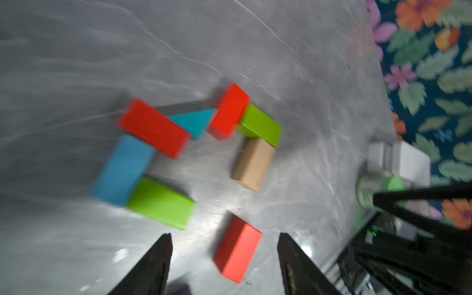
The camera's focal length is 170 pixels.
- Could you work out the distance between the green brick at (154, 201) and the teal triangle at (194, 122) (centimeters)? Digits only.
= 8.3
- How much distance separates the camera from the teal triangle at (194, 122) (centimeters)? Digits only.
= 17.7
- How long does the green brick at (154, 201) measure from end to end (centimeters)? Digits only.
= 5.7
